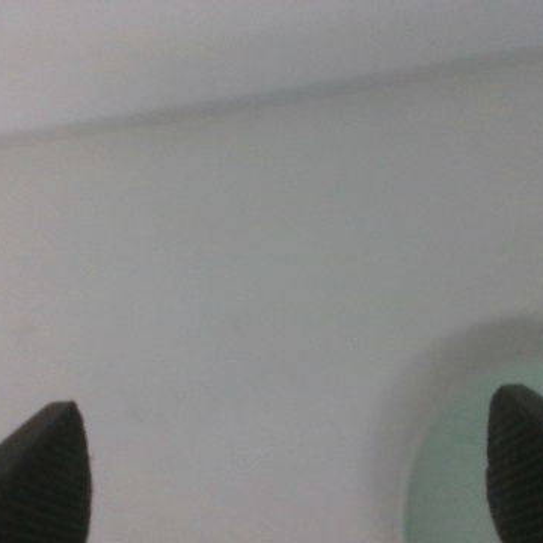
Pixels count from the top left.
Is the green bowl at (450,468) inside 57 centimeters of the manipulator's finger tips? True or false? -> true
